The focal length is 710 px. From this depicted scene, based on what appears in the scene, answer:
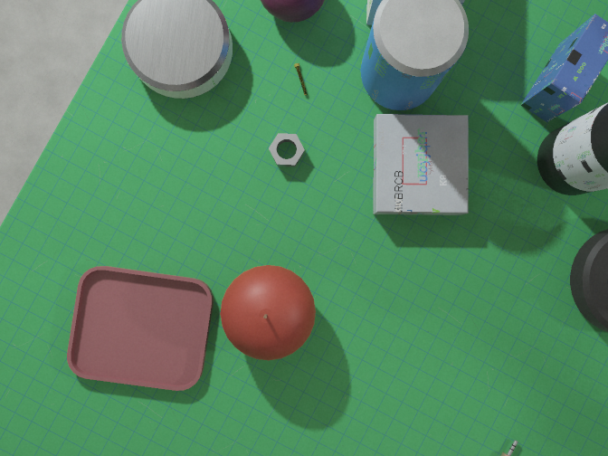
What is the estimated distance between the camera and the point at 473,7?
1.986 feet

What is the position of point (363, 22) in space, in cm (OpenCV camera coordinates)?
(5.1, -17.5, 60.5)

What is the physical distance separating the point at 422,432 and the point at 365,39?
33.5 cm

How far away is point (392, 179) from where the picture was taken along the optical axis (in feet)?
1.875

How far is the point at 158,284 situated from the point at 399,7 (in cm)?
29.1

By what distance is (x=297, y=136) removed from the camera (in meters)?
0.588

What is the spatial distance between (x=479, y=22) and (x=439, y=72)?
0.152m

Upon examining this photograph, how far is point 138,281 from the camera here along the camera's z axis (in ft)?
1.949

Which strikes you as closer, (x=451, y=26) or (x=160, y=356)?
(x=451, y=26)

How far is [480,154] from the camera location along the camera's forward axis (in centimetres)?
60.0

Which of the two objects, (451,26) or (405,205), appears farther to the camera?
(405,205)

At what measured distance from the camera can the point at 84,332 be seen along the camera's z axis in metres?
0.592

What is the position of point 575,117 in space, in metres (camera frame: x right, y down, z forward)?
(0.234, -0.095, 0.601)

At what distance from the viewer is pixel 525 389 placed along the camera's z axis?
0.592 meters

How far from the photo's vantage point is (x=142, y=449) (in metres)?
0.591

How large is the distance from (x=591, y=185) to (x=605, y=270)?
3.04 inches
